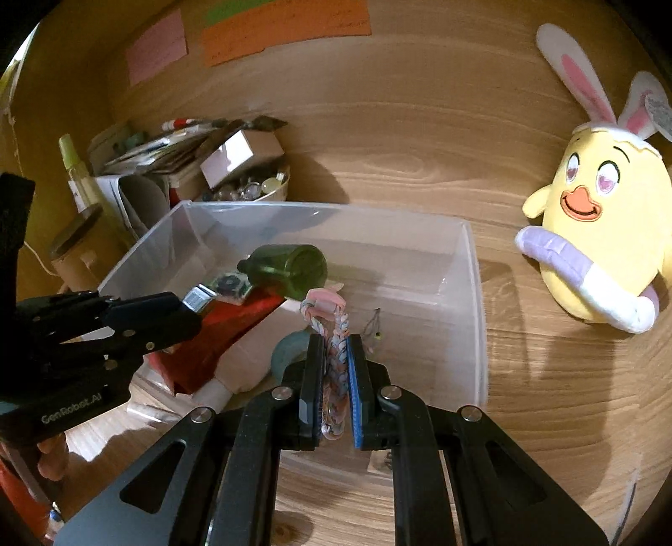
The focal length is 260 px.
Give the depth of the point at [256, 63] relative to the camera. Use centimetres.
about 21.3 cm

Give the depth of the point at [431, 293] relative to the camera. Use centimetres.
about 20.5 cm

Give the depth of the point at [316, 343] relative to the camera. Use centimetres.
about 10.7 cm

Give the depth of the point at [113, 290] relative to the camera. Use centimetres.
about 15.5 cm

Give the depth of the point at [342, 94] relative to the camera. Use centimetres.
about 22.4 cm

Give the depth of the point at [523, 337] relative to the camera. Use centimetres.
about 16.5 cm

